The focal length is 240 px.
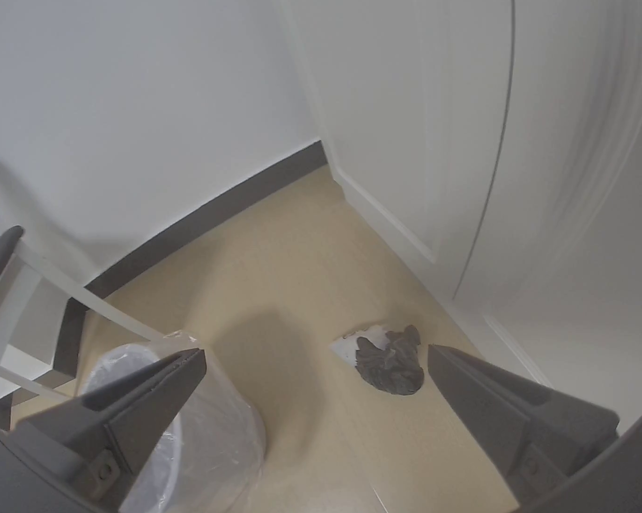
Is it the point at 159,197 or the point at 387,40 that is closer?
the point at 387,40

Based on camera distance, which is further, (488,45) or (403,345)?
(403,345)

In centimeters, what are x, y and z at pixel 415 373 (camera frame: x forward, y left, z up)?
(26.7, -11.2, -14.1)

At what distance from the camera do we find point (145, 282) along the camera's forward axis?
69.5 cm

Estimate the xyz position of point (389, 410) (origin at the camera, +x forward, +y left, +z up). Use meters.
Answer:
(0.348, -0.110, -0.247)

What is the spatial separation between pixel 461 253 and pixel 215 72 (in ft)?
2.021

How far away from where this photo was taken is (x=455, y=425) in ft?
0.998

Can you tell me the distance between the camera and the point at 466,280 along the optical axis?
11.38 inches

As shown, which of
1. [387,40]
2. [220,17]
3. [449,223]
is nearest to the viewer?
[387,40]

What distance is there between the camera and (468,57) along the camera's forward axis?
10.8cm

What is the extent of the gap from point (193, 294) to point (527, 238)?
2.248 feet

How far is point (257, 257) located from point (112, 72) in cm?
57.8

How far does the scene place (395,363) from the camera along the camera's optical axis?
270 mm

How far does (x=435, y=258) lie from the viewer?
343mm

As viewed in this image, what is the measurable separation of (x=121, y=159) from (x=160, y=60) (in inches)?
10.40

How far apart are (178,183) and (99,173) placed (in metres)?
0.220

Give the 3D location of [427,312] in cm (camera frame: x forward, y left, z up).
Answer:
(42.3, -19.4, -10.5)

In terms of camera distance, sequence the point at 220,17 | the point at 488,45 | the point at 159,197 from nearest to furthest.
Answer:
the point at 488,45 < the point at 220,17 < the point at 159,197

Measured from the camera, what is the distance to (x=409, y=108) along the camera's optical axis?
0.199m

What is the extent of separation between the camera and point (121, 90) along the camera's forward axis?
1.194 ft

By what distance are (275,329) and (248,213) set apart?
1.289 feet

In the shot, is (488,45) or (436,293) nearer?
(488,45)

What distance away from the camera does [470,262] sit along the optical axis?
0.260 m
